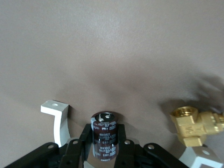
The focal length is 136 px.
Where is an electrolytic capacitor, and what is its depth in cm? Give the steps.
Position in the image: (104, 135)
Edges: (103, 111), (106, 161)
Size in the image = sqrt((106 - 103)**2 + (161 - 111)**2) = 50 px
Physical size ~ 5.2 cm
Depth = focal length * physical size / size in the image = 136 * 5.2 / 50 = 14.1 cm
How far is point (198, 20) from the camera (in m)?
0.13
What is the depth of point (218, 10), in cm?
12.8
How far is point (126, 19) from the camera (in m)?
0.14
